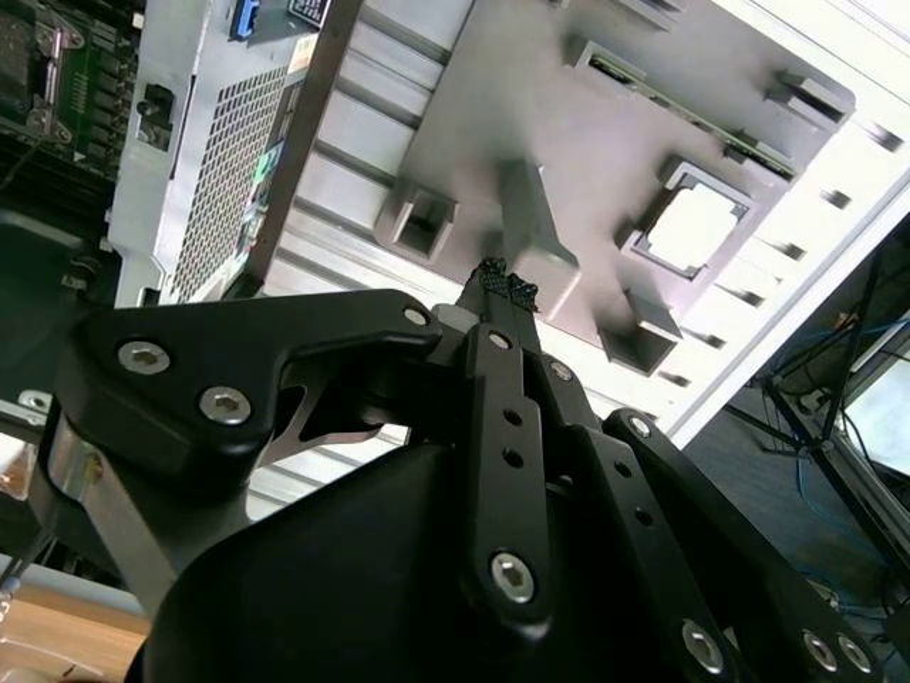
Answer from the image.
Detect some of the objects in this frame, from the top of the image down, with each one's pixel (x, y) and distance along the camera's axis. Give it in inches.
1. green circuit board: [600, 63], 11.5 in
2. green circuit board: [67, 76], 12.2 in

